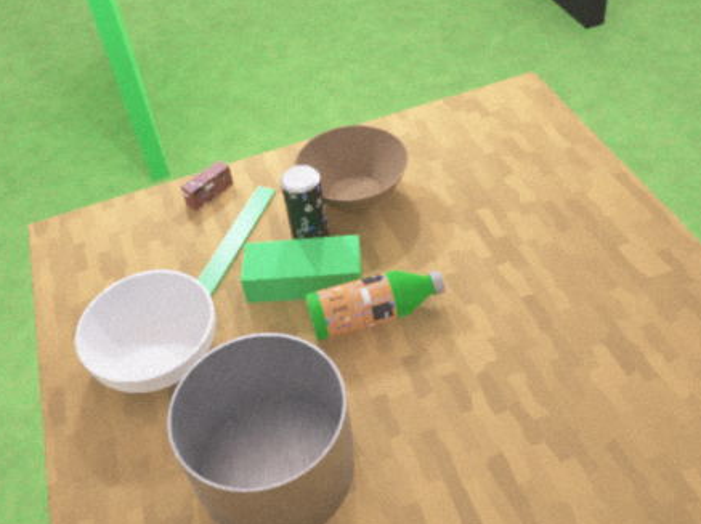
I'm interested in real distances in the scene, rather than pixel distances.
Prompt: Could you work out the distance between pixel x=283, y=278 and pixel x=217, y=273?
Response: around 12.3 centimetres

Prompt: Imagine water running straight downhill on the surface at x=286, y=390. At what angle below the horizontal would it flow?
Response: around 87°

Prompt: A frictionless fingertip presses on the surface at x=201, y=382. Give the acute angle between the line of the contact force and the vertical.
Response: around 90°

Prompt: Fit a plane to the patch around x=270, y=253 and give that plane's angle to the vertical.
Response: around 90°

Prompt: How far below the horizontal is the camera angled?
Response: around 48°

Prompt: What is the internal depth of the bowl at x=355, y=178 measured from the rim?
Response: around 6.6 centimetres

